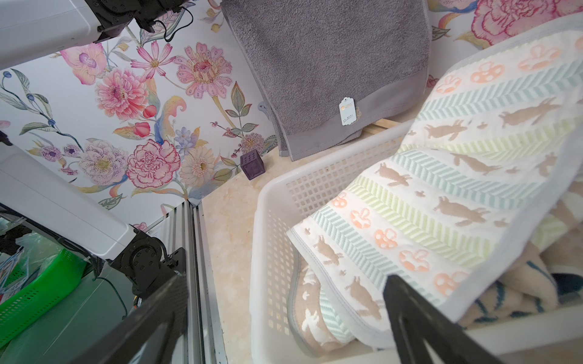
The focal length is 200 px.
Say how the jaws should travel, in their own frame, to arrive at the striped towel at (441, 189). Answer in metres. Right: 0.173 meters, then down: 0.027 meters, then forward: 0.135 meters
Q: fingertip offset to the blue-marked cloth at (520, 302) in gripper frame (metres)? Right: 0.192 meters, then down: 0.074 meters, then forward: 0.044 meters
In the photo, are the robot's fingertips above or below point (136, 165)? Below
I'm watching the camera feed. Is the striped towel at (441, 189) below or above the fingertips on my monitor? Above
